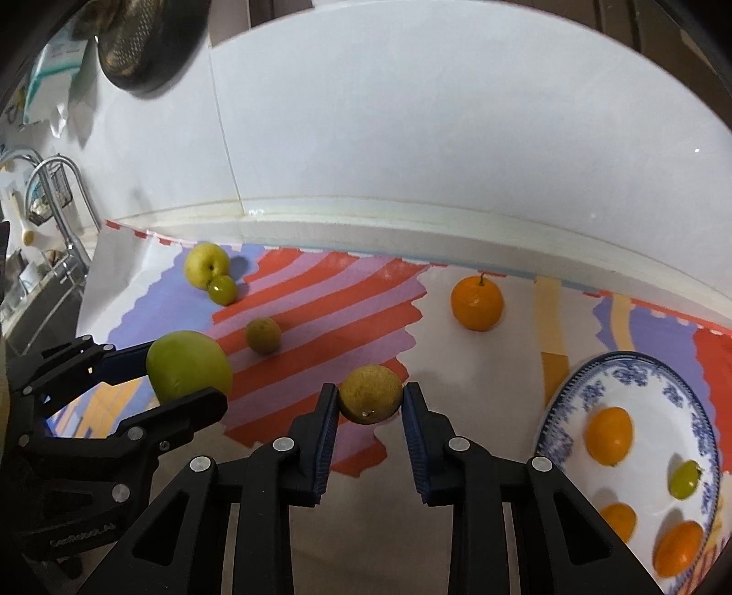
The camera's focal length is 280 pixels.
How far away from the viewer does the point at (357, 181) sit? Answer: 22.8 cm
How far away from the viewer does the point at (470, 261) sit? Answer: 23.3 cm
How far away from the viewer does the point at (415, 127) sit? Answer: 18.0 cm
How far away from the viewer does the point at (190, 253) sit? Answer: 23.6 cm
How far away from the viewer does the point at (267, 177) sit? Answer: 24.8 cm
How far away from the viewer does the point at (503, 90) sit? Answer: 13.6 cm
